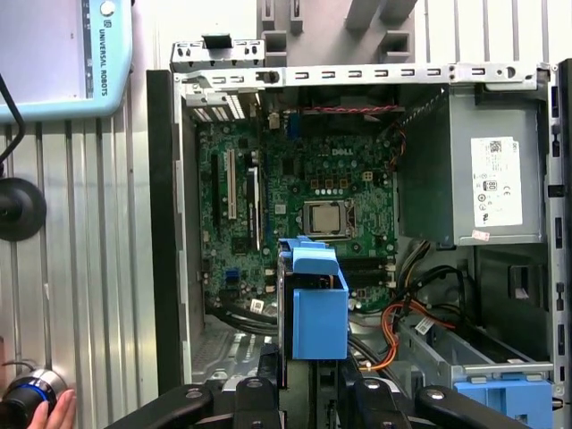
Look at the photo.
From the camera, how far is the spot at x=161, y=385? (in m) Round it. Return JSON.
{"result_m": 0.29}

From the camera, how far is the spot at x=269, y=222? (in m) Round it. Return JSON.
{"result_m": 0.44}

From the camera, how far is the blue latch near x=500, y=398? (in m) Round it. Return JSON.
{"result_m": 0.30}

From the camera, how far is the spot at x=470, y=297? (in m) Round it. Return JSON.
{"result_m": 0.45}

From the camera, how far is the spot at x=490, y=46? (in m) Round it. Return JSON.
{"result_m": 0.47}

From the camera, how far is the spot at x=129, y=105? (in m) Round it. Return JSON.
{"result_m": 0.46}

